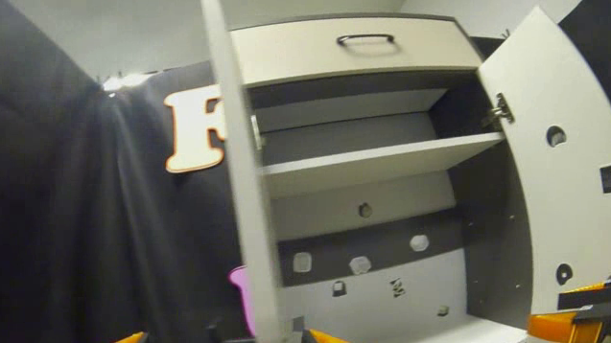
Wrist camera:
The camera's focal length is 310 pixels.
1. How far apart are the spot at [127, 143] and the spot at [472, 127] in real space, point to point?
97.6 cm
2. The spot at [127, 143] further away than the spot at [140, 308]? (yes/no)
Yes
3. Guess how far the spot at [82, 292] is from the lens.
48.5 cm
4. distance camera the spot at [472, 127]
61.3 cm
